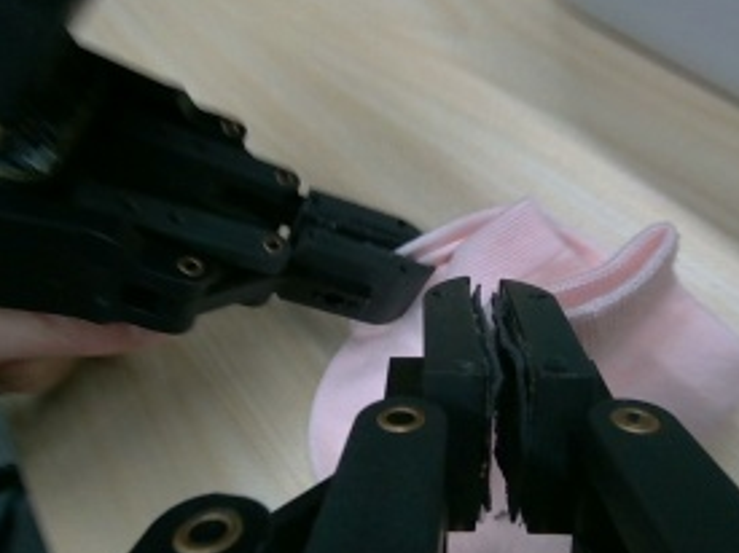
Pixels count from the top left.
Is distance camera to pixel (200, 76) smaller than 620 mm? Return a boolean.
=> True
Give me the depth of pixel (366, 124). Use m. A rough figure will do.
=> Approximately 0.24 m
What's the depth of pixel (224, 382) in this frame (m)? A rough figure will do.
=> Approximately 0.21 m
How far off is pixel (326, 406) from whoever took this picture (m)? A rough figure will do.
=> Approximately 0.18 m
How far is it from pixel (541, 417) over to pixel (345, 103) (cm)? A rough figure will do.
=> Approximately 20 cm
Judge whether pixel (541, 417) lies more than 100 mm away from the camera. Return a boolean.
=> False
